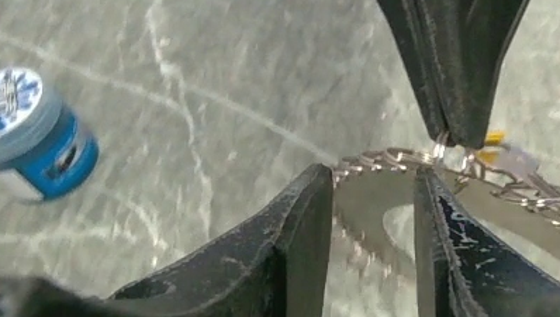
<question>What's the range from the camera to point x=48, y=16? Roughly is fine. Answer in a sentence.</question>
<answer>Point x=48, y=16 sits 58 centimetres from the camera.</answer>
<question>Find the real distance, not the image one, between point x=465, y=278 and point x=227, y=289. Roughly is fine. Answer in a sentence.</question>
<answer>The straight-line distance between point x=465, y=278 and point x=227, y=289 is 3 centimetres.</answer>
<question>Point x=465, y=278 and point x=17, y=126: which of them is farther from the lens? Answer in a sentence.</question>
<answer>Between point x=465, y=278 and point x=17, y=126, the object deeper in the scene is point x=17, y=126.</answer>
